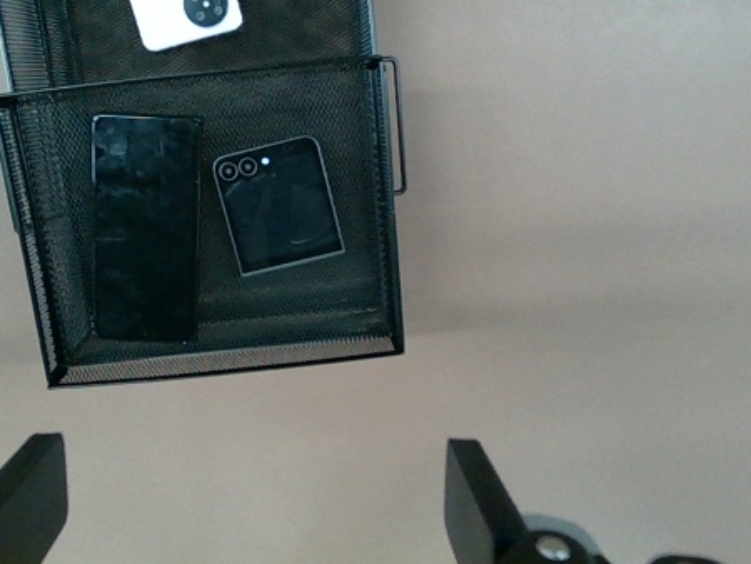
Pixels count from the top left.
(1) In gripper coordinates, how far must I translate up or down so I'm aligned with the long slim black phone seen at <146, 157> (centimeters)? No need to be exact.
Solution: Up 7 cm.
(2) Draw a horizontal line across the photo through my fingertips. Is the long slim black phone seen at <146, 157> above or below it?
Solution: Above.
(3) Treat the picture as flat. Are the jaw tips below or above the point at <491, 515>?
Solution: Above.
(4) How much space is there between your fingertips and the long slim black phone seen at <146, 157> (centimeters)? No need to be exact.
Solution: 30 cm.
